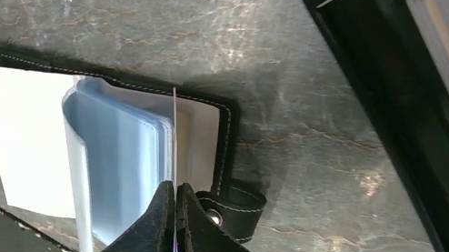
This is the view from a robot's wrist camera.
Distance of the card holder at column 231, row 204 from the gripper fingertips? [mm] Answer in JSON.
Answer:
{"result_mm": 33}
